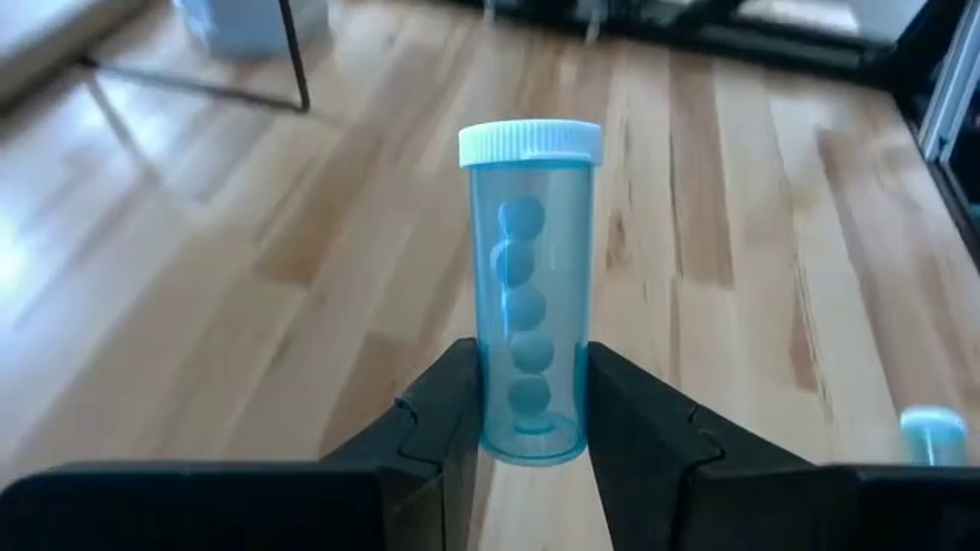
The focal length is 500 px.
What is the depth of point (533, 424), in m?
0.093
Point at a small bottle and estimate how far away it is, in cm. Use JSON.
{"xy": [532, 159], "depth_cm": 8.6}
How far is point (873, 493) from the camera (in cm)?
3.6
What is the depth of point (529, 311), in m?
0.091
